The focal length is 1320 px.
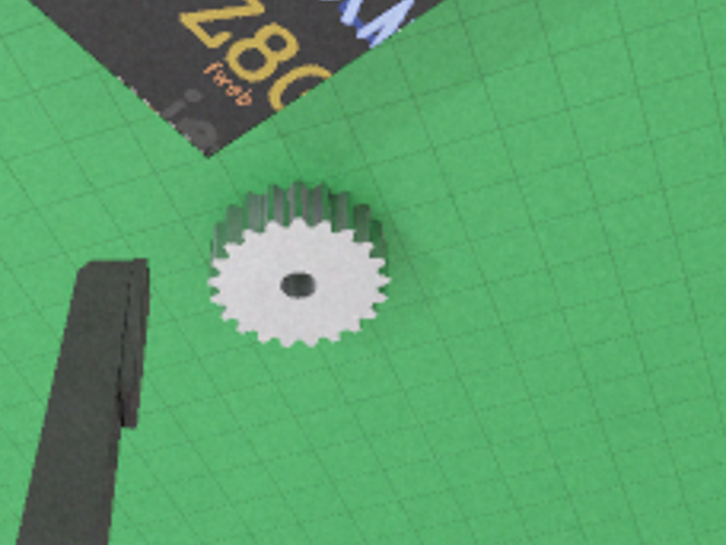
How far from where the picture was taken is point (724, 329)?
1.017 ft

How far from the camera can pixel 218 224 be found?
27.8 centimetres

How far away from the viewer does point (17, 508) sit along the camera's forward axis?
346 millimetres

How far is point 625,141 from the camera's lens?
0.269 metres

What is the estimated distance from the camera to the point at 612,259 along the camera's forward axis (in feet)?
0.959
